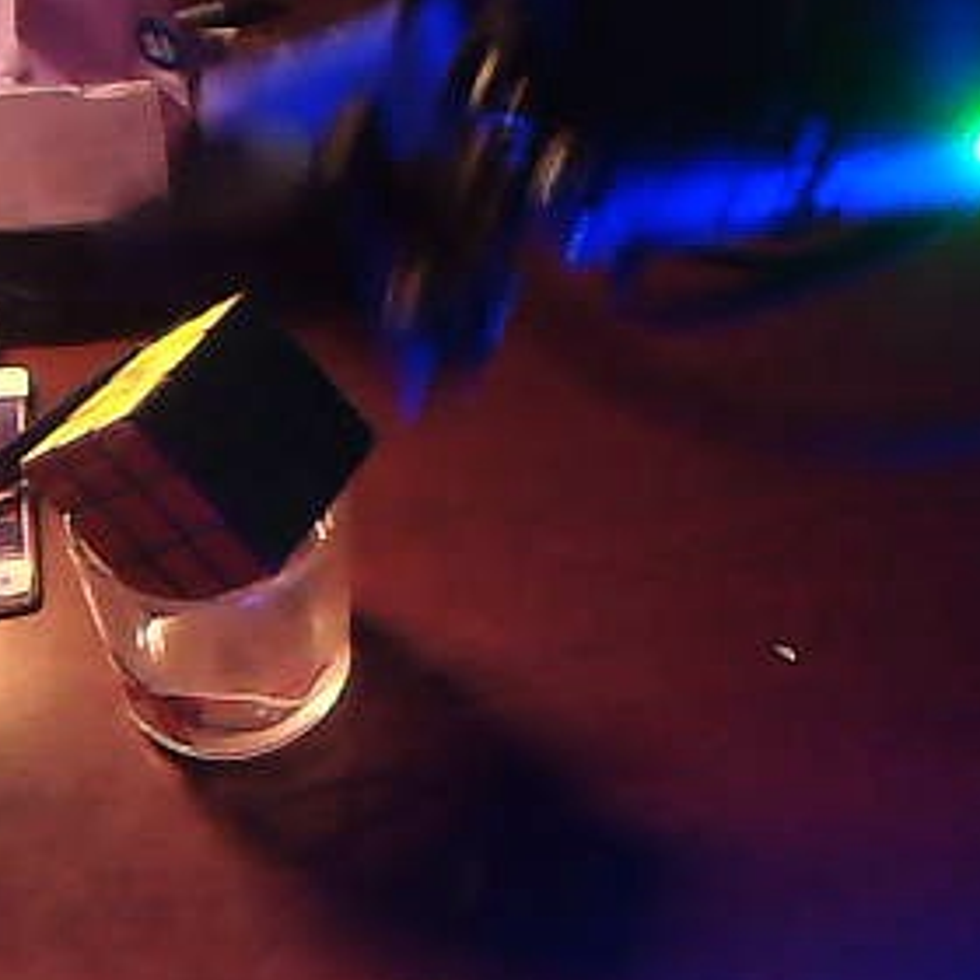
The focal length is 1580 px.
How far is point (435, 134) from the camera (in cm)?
31.7
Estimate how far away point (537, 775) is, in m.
0.51
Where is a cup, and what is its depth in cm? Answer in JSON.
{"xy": [229, 673], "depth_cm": 46.0}
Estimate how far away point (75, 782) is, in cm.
49.3
